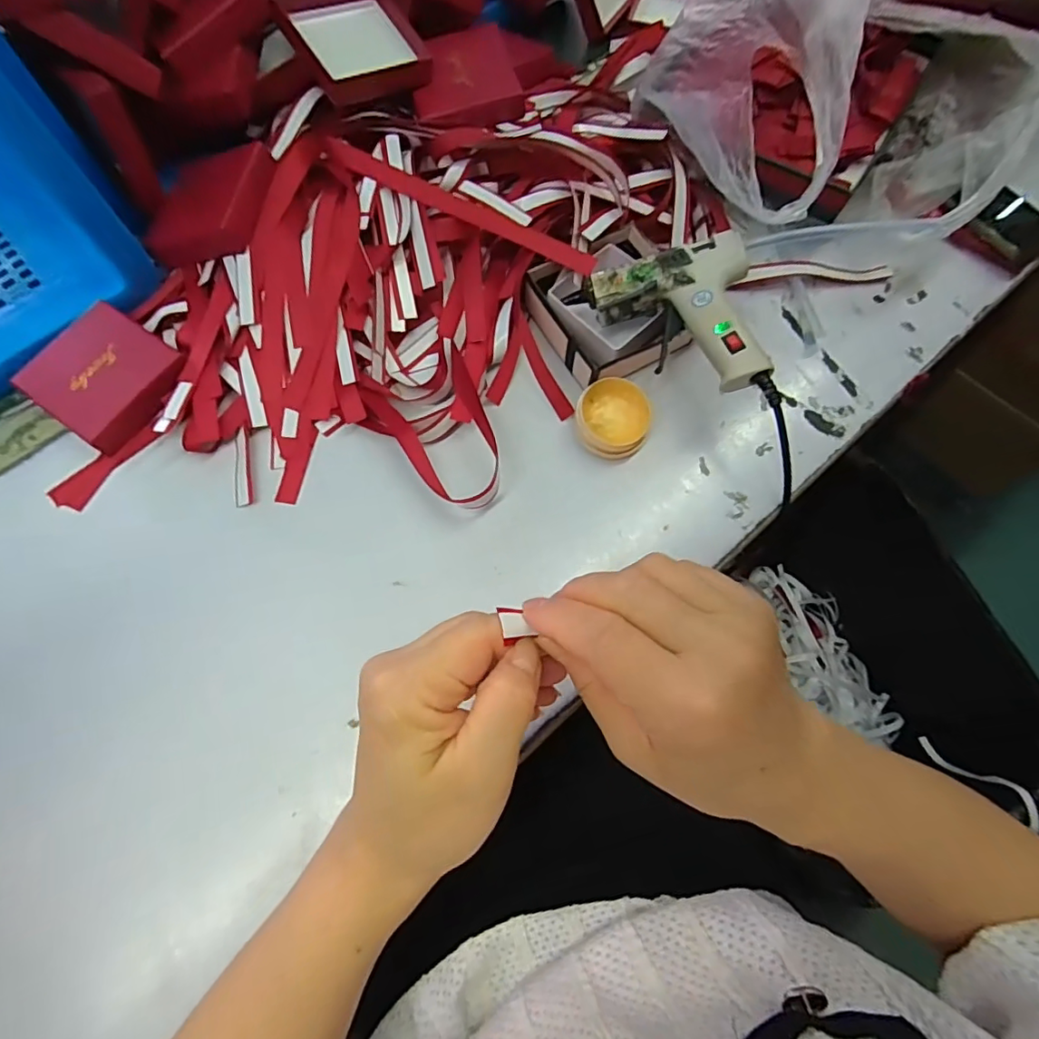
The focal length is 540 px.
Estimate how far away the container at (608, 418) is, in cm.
39.8
